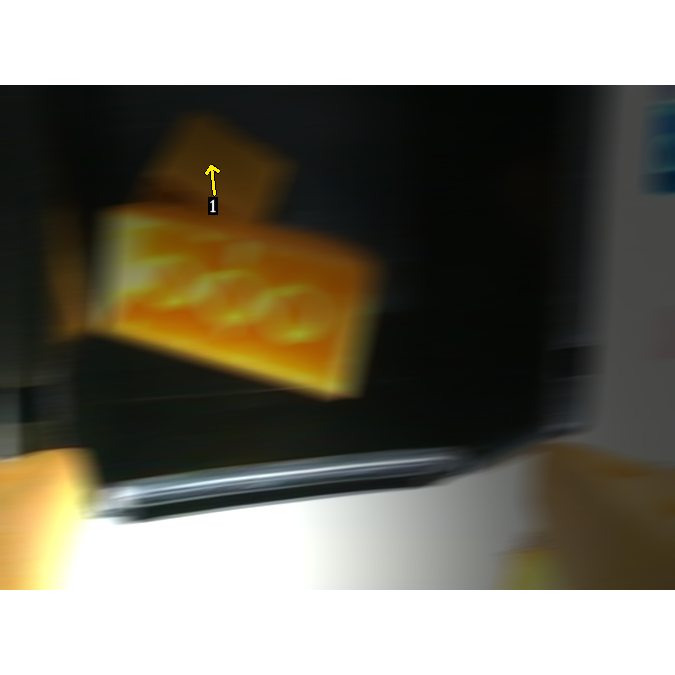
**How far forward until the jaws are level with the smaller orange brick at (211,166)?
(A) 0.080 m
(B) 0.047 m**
(A) 0.080 m

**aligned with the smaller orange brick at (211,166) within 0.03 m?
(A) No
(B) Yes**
(A) No

